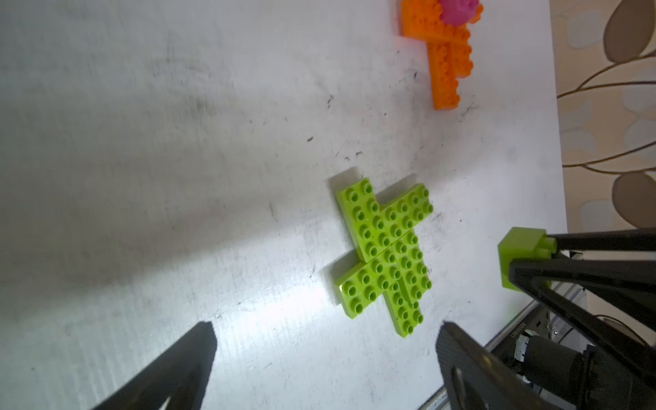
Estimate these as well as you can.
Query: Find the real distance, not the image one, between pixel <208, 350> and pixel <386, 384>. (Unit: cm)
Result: 21.3 centimeters
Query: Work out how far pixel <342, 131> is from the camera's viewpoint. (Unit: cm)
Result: 20.6 centimeters
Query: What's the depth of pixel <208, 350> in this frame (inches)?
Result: 3.6 inches
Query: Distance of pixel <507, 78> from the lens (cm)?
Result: 34.1 centimeters
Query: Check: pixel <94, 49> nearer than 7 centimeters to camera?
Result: no
